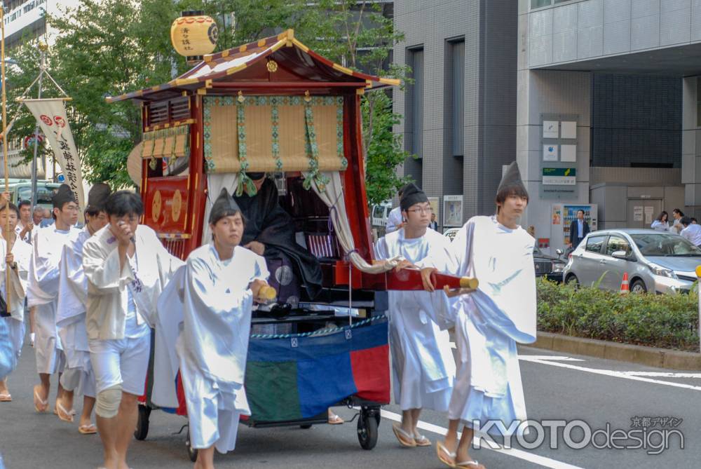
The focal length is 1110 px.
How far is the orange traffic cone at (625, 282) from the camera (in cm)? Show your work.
Edge pixels: (624, 272), (625, 293)
True size ≈ 32.7 cm
Apparent size = √((625 - 624)² + (293 - 272)²) = 21 px
Distance from the camera = focal length · true size / apparent size = 1110 · 32.7 / 21 = 1728.4 cm
